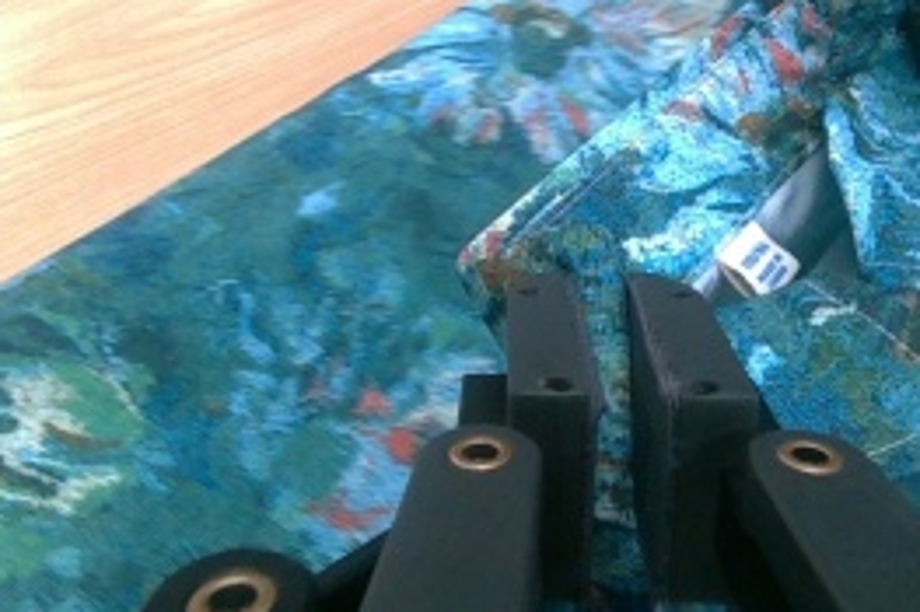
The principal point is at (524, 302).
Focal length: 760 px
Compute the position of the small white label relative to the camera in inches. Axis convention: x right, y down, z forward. (1.6, -0.3, 5.2)
